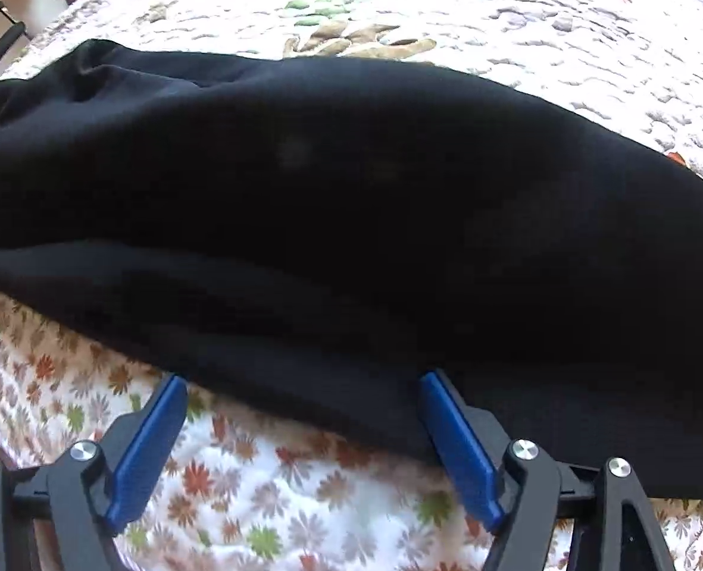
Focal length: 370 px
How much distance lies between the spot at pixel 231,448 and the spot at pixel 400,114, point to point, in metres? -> Around 0.126 m
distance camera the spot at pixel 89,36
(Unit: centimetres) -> Around 26.3 cm
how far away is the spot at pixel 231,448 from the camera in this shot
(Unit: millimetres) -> Around 120 mm
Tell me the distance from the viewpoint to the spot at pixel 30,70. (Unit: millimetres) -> Around 280 mm
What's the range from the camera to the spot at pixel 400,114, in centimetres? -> Around 9.6 cm
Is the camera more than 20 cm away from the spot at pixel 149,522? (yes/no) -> No
